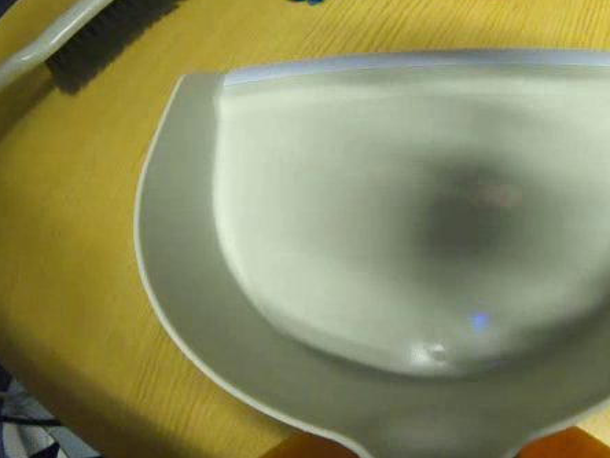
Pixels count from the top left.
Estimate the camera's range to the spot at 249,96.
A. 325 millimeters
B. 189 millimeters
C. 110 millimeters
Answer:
B
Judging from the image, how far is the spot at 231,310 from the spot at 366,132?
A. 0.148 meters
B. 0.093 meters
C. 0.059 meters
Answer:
B
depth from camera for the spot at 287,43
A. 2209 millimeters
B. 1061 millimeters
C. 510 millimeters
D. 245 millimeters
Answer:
D
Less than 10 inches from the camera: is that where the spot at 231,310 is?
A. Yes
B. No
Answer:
A
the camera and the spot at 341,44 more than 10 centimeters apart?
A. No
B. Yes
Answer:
B
